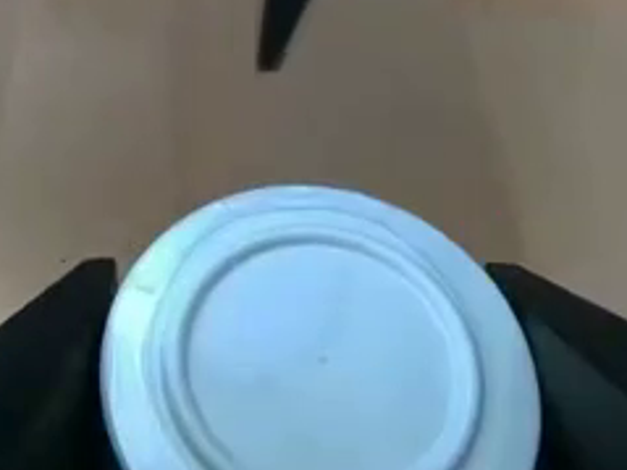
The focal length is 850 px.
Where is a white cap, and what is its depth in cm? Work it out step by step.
Pixel: (323, 405)
Edges: (103, 396), (536, 396)
Apparent span = 536 - 103 = 433 px
Real span ≈ 4.1 cm
Distance = focal length * real span / apparent span = 850 * 4.1 / 433 = 8.0 cm
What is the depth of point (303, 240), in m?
0.09
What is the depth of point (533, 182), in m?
0.24
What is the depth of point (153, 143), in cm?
23.5
